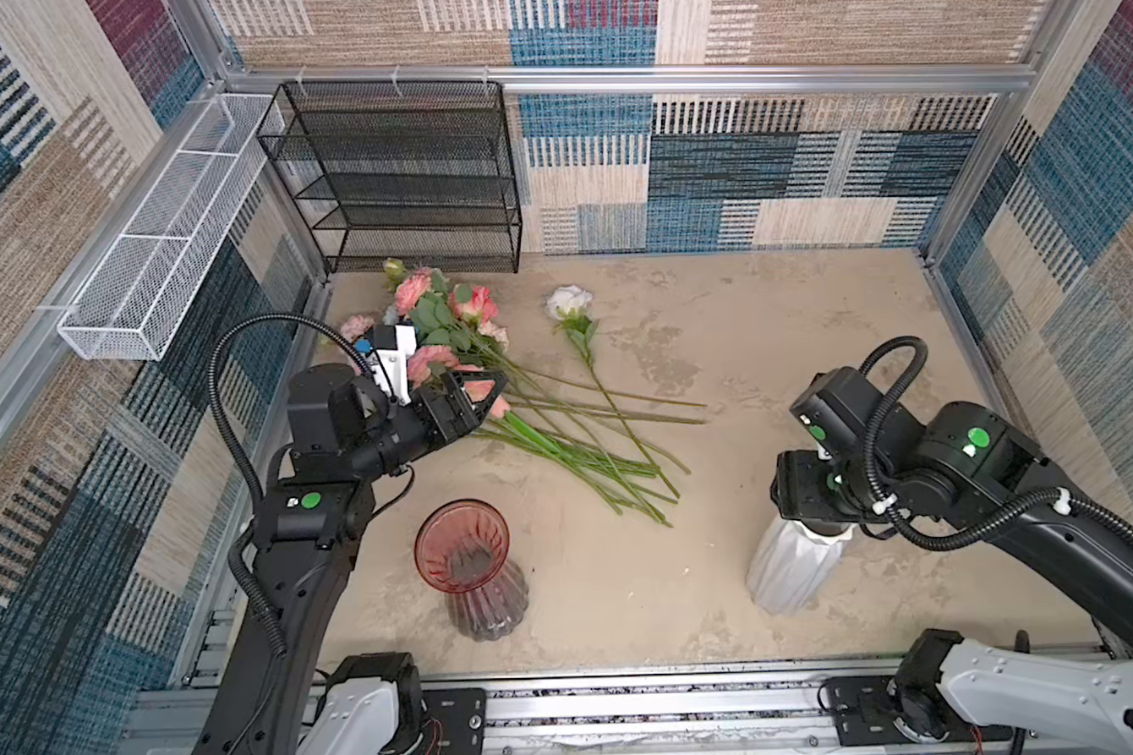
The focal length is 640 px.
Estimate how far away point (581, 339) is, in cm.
105.7
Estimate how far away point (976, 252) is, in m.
1.163
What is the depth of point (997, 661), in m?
0.604
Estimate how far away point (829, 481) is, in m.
0.603
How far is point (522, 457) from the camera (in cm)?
96.5
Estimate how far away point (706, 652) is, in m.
0.795
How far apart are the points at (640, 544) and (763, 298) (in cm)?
51.8
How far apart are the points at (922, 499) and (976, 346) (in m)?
0.819
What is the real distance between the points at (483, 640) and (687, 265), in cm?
74.6
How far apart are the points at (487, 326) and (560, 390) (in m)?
0.160
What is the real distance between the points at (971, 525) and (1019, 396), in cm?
70.0
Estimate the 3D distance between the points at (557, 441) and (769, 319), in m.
0.450
